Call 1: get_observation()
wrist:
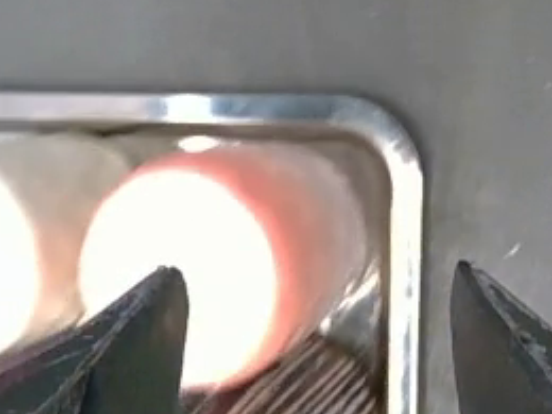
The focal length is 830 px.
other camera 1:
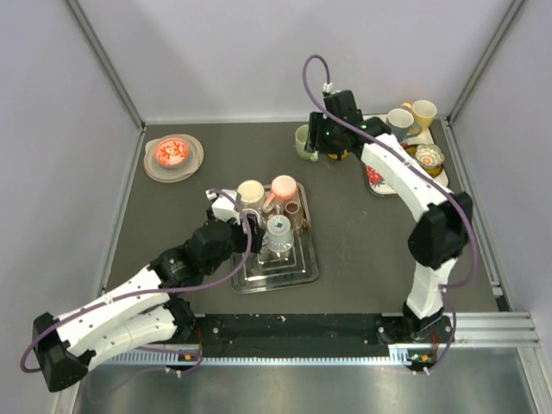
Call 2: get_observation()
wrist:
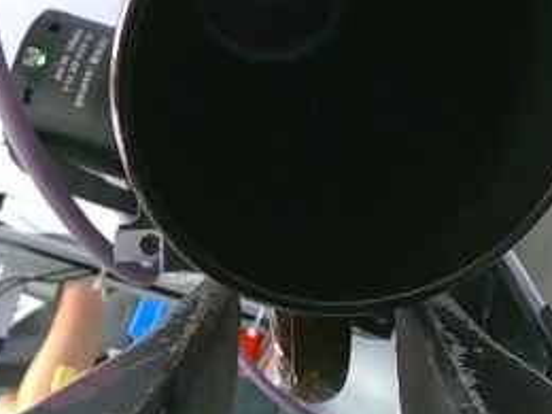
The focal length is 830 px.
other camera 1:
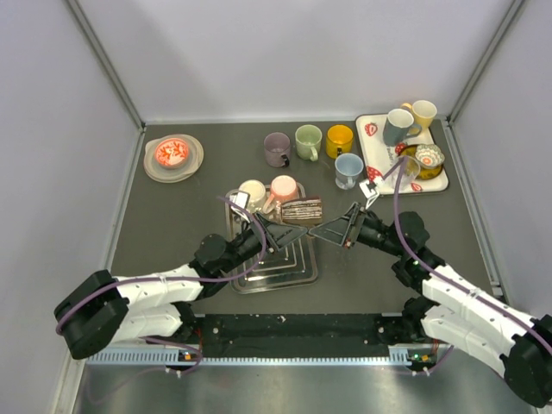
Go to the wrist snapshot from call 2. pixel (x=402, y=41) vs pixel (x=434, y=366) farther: pixel (x=402, y=41)
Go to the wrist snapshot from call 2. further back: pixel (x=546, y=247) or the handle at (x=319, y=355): pixel (x=546, y=247)
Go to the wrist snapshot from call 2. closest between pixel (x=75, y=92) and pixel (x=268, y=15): pixel (x=268, y=15)
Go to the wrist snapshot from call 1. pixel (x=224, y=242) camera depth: 282 mm
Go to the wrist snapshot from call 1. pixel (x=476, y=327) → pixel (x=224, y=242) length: 166 mm
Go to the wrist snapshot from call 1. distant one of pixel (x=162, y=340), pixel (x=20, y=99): pixel (x=20, y=99)
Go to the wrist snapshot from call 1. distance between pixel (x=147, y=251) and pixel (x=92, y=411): 204 mm
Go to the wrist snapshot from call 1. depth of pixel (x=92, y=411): 91 mm
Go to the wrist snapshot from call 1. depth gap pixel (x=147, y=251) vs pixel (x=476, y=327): 171 mm
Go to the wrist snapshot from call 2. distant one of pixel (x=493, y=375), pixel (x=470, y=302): pixel (x=470, y=302)
